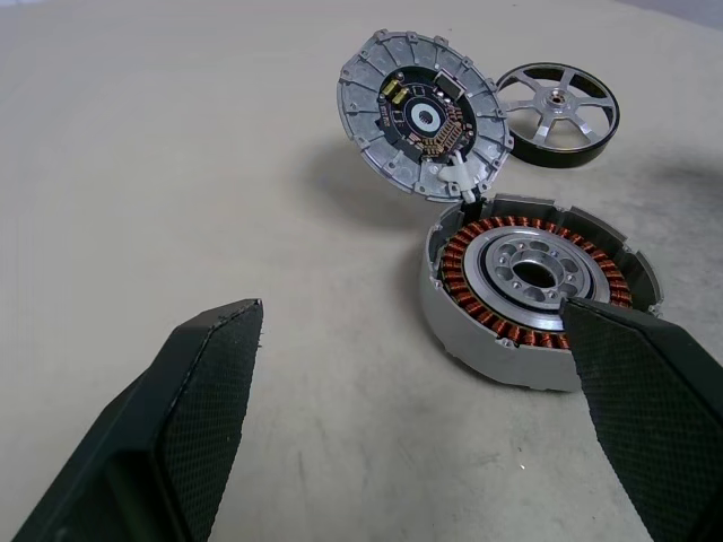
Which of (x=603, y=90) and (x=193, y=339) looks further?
(x=603, y=90)

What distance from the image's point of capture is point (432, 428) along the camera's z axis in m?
0.137

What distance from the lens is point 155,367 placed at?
66 millimetres

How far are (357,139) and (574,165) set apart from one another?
0.132 m

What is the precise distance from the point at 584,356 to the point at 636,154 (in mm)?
208

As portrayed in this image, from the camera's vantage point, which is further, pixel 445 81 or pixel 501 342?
pixel 445 81

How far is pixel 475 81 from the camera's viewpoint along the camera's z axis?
19.0 centimetres

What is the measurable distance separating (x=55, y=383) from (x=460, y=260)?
13.7cm

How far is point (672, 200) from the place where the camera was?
8.80 inches

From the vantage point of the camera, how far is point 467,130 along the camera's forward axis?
0.184 meters

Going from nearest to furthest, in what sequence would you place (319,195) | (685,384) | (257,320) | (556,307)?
(685,384)
(257,320)
(556,307)
(319,195)

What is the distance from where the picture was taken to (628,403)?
0.250 feet

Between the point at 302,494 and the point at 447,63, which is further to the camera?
the point at 447,63

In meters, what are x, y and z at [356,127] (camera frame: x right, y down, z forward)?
(-0.002, -0.055, 0.168)

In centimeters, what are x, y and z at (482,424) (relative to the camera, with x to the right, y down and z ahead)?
(3.8, 4.7, 13.8)

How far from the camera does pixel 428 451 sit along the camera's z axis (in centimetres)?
13.2

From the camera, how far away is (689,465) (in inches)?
2.45

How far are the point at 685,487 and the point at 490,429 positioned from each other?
0.076 metres

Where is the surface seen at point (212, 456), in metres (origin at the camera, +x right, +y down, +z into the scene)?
(-0.024, 0.029, 0.070)

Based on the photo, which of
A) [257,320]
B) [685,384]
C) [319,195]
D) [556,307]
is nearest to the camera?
[685,384]

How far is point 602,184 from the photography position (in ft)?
0.754

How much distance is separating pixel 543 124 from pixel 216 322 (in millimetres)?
220
